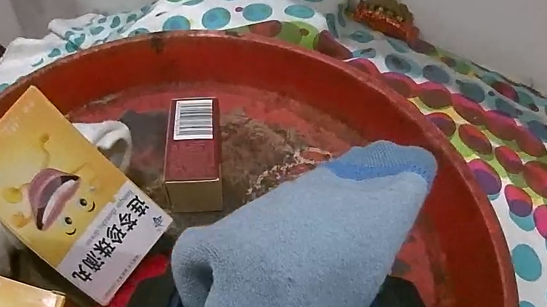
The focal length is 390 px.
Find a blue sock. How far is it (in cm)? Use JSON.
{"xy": [295, 255], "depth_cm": 8.0}
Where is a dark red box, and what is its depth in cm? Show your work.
Location: (193, 155)
Edges: (163, 156), (220, 154)
Apparent size = √((220 − 163)² + (156 − 154)²) = 57 px
True size ≈ 3.0 cm
Distance = focal length × true size ÷ apparent size = 390 × 3.0 ÷ 57 = 20.5 cm
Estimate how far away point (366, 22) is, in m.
0.343
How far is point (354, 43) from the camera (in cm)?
32.0
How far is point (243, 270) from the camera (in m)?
0.078
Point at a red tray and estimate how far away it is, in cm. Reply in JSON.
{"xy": [458, 218], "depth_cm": 18.0}
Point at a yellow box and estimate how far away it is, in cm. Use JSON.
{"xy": [64, 193], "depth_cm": 13.8}
